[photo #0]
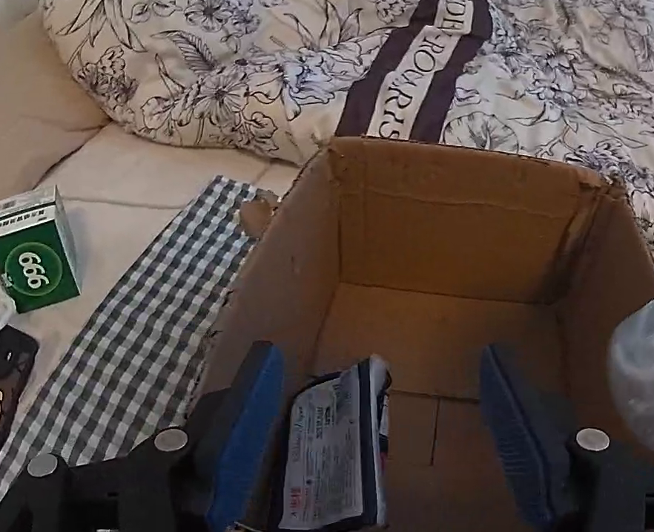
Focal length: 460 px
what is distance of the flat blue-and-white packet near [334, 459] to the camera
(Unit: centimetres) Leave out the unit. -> 24.0
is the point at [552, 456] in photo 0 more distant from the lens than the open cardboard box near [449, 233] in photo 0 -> Nope
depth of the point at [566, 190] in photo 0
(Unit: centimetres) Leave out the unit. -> 28.4
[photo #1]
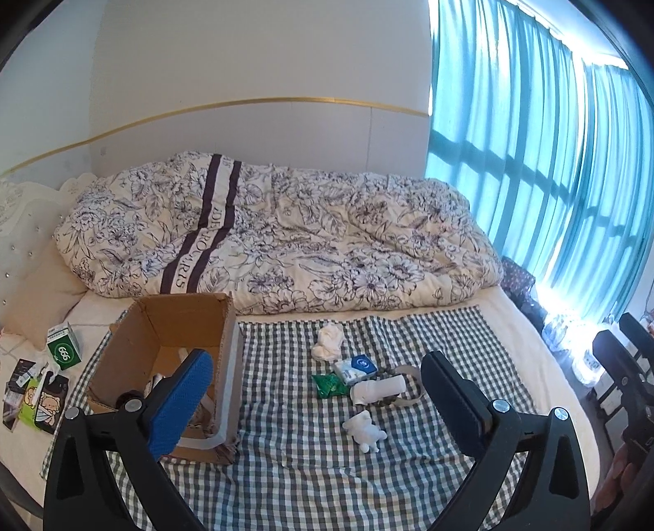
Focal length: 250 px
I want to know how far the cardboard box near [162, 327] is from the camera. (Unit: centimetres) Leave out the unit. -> 44.6
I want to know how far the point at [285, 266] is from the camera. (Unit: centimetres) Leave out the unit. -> 66.0
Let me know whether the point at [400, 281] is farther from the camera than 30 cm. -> Yep
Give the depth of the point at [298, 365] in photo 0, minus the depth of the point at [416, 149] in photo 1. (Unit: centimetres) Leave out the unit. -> -86.8
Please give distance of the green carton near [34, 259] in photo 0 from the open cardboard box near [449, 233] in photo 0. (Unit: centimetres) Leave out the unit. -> 36.1
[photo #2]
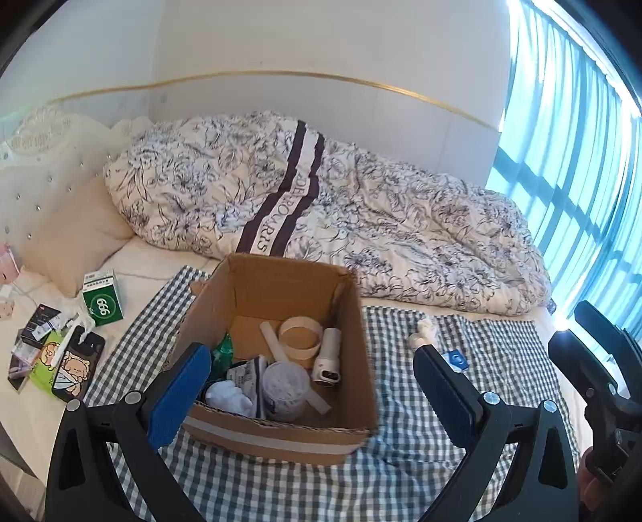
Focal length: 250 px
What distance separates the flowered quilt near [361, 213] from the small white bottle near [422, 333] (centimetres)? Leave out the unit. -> 44.0
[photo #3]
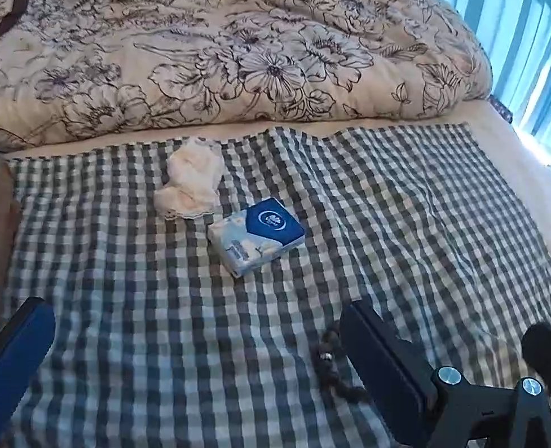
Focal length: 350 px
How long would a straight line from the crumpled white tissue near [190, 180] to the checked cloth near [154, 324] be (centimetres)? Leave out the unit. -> 13.0
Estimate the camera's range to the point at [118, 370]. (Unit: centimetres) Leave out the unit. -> 21.4
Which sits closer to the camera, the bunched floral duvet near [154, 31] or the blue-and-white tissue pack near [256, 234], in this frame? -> blue-and-white tissue pack
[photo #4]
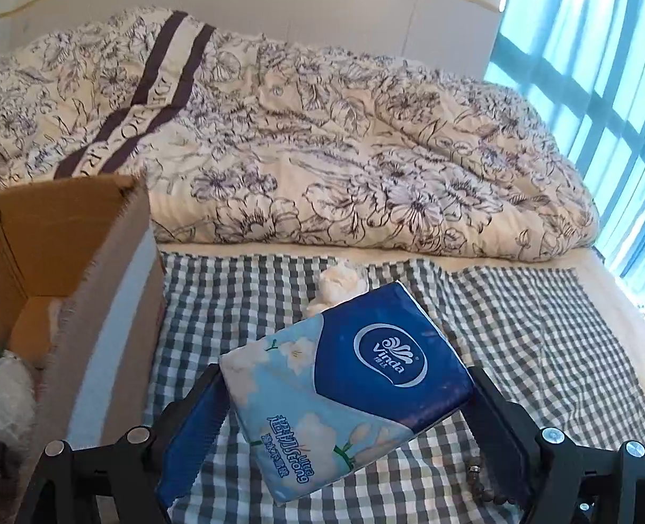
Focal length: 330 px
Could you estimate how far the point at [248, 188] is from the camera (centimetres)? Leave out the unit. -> 40.2
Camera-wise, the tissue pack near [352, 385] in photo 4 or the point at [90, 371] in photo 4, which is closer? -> tissue pack near [352, 385] in photo 4
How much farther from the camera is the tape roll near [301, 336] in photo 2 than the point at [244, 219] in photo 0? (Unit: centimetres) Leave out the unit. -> 17.7
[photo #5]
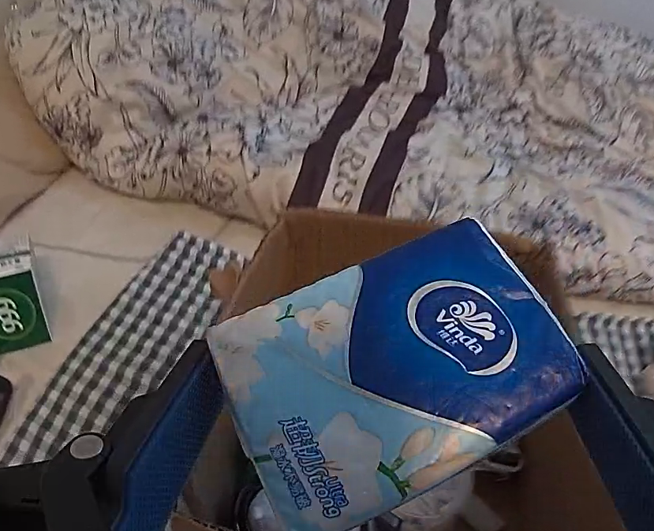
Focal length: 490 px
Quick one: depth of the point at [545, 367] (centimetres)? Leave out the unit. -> 8.4
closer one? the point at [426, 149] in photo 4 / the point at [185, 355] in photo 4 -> point at [185, 355] in photo 4
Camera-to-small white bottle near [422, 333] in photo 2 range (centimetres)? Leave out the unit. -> 44.5
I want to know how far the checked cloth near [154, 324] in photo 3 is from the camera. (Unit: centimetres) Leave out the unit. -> 24.8
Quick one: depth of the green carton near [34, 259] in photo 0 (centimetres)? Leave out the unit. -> 35.4
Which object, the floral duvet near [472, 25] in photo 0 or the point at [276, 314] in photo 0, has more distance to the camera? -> floral duvet near [472, 25] in photo 0
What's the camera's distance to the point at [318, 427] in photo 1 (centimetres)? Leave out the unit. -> 36.5
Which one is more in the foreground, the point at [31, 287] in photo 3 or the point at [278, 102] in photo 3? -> point at [31, 287] in photo 3
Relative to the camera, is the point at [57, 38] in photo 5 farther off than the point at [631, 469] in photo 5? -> Yep
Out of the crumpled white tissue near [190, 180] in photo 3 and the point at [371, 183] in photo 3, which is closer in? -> crumpled white tissue near [190, 180] in photo 3
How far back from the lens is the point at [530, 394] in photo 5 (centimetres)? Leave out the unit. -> 8.2
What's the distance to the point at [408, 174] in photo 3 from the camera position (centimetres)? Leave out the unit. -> 39.7
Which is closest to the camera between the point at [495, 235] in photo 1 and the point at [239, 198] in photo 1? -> point at [239, 198] in photo 1
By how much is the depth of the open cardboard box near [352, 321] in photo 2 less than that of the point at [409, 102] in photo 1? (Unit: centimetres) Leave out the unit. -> 70.0
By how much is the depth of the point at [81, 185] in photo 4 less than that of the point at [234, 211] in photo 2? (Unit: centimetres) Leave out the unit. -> 39.3
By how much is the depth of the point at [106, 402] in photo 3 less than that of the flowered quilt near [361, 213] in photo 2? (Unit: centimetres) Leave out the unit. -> 55.2
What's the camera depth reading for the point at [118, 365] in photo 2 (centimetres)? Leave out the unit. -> 31.4
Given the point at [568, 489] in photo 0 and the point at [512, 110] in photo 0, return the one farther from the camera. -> point at [512, 110] in photo 0
